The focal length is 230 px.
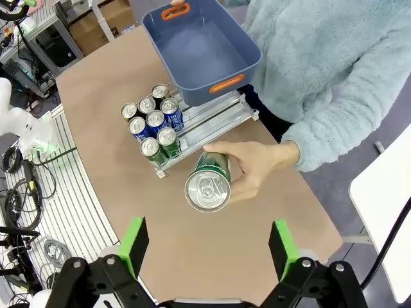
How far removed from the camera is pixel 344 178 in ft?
5.142

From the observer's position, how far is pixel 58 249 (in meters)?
0.777

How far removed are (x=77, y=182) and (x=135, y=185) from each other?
1.120ft

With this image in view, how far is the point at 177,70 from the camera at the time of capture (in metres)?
0.540

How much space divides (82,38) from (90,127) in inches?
57.61

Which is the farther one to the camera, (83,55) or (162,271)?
(83,55)

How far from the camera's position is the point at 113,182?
0.721 m

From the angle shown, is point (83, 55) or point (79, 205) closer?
point (79, 205)

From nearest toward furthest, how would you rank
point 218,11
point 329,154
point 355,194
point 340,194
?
point 329,154, point 218,11, point 355,194, point 340,194

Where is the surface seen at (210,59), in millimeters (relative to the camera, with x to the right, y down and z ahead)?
(16, -252, 544)

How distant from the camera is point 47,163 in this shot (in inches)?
35.07

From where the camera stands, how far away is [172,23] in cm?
55.3

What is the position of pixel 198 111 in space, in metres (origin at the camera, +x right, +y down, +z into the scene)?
(-0.022, -0.164, 0.768)

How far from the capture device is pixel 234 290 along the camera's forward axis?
612mm

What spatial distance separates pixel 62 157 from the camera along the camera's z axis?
0.893 meters

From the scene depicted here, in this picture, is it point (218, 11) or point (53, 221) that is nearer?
point (218, 11)

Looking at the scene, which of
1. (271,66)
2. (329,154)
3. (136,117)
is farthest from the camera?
(136,117)

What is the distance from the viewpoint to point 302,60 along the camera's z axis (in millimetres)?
495

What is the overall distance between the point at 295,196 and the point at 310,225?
0.105 metres

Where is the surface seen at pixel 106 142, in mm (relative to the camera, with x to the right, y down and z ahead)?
(-345, -60, 760)

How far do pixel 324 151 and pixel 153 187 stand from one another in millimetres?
509

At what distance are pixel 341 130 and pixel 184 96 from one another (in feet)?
1.076

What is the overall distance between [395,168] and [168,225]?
869 mm
